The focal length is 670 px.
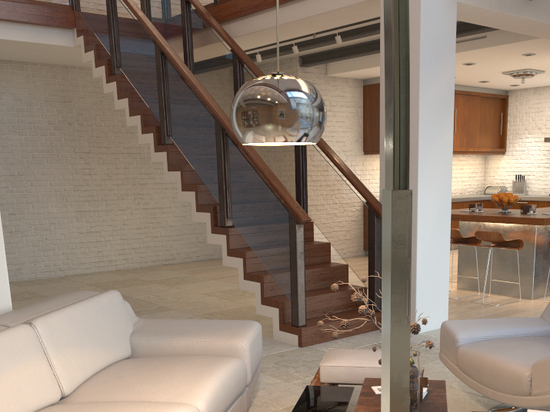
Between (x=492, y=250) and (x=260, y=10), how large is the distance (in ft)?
11.8

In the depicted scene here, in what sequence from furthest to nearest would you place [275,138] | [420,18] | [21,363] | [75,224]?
[75,224] → [420,18] → [21,363] → [275,138]

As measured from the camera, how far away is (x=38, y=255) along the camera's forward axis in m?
9.60

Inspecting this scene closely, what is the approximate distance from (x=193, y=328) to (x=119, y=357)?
478mm

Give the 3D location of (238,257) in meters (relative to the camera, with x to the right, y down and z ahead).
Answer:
(-0.32, 0.46, 6.02)

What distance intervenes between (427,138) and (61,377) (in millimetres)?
3662

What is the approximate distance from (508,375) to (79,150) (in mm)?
7941

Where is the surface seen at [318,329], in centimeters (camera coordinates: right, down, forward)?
(36, 101, 547)

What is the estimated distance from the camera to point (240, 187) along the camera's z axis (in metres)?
6.02

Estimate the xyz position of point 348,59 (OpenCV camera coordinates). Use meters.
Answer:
(1.08, -2.09, 10.30)

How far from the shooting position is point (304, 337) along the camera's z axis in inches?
212

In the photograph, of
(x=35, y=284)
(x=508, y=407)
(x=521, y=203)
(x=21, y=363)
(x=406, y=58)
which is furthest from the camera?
(x=521, y=203)

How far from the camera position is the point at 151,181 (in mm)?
10644

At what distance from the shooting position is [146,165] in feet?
34.7

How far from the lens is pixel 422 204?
567 cm

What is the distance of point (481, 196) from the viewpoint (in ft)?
39.9

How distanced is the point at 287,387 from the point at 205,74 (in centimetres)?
459

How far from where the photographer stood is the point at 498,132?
12.8 meters

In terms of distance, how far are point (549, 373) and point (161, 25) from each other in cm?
694

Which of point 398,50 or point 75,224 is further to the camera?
point 75,224

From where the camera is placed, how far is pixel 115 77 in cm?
769

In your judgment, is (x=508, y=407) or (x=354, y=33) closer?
(x=508, y=407)

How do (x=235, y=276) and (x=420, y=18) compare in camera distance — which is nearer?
(x=420, y=18)
